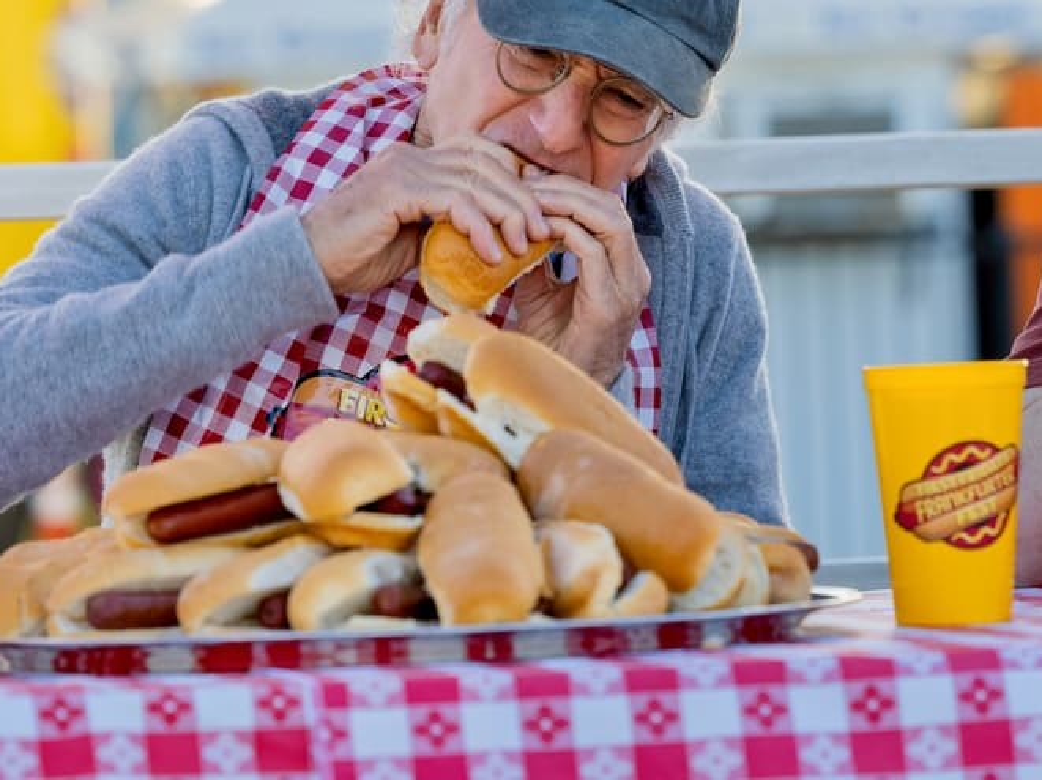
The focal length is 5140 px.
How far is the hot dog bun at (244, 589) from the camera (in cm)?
271.6
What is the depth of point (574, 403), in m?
2.817
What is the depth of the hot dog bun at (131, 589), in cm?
274.2
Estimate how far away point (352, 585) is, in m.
2.699
